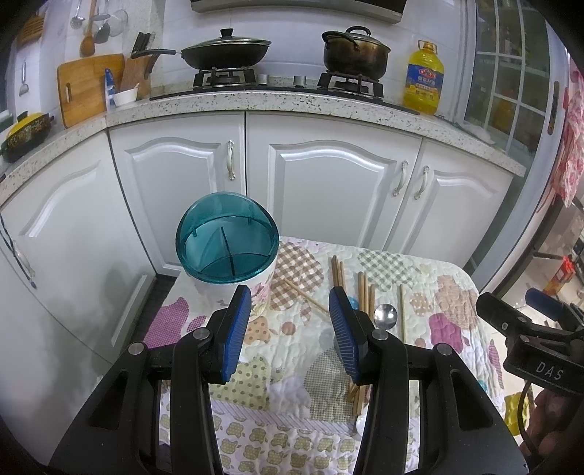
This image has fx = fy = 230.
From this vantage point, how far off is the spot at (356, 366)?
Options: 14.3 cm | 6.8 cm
6.8 cm
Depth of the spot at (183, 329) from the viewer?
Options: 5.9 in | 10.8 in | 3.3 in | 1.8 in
10.8 in
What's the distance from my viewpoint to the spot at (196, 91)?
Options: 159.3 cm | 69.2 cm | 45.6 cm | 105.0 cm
45.6 cm
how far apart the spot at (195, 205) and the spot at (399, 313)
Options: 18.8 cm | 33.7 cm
33.7 cm
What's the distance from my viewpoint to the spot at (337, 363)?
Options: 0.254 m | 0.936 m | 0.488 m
0.254 m
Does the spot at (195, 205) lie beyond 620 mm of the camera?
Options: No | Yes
No
